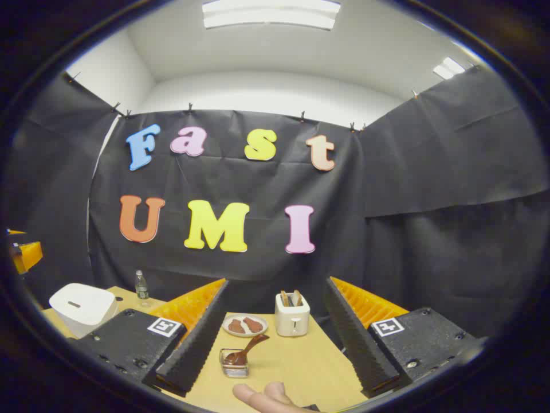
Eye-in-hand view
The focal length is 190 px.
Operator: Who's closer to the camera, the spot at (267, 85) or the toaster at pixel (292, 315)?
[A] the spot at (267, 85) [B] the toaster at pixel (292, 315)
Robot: [B] the toaster at pixel (292, 315)
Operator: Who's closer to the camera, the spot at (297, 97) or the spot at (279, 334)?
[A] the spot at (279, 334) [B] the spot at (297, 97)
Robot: [A] the spot at (279, 334)
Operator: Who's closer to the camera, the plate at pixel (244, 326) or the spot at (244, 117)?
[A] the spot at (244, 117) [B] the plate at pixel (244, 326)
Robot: [B] the plate at pixel (244, 326)
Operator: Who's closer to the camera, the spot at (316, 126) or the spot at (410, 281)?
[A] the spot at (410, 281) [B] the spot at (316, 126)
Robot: [A] the spot at (410, 281)
